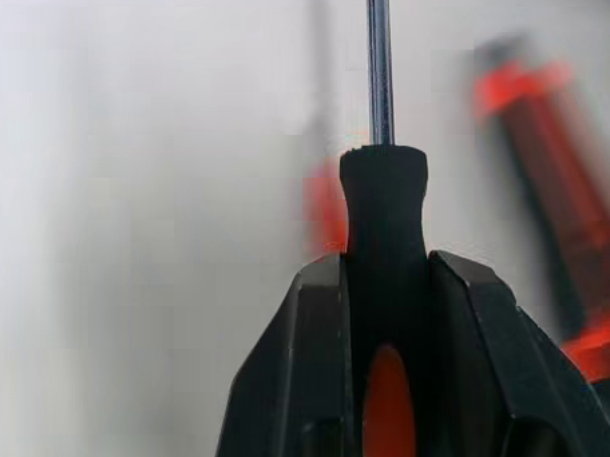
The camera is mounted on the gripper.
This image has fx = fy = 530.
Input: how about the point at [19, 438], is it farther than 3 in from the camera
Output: Yes
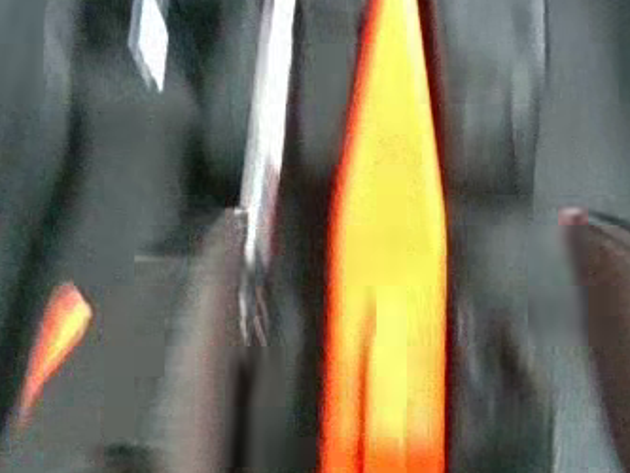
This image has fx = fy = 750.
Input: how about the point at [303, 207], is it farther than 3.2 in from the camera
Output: Yes
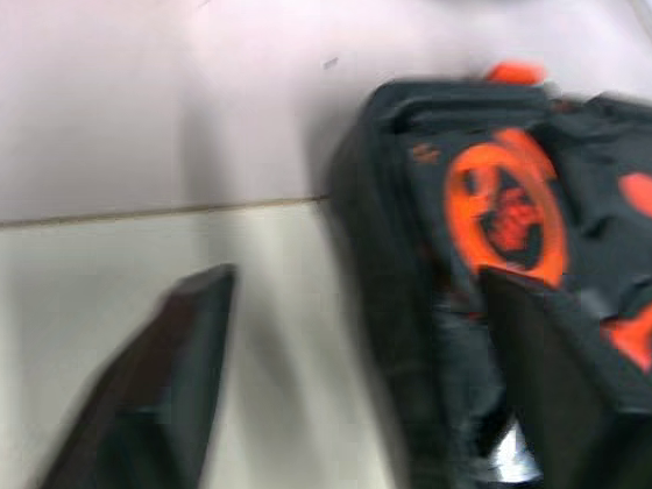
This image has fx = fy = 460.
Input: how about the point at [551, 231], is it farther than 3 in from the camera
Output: Yes
